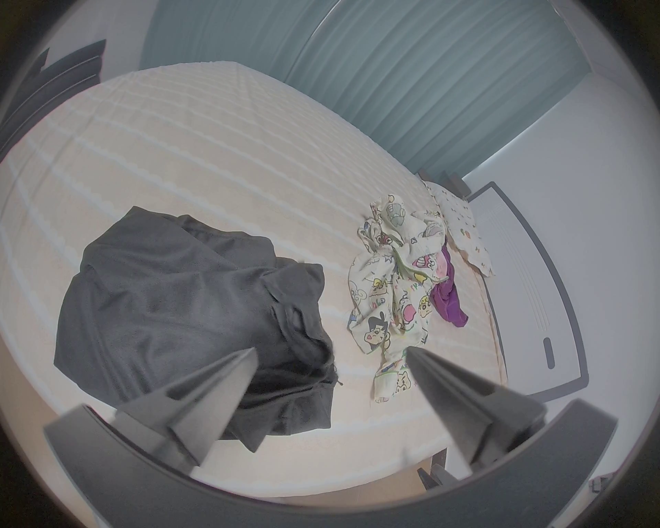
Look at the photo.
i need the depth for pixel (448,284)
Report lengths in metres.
0.40 metres

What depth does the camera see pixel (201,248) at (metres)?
0.17 metres

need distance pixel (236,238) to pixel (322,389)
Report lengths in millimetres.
211 millimetres

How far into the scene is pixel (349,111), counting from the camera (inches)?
43 inches

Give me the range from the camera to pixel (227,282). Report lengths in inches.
7 inches

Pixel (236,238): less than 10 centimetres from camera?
nope

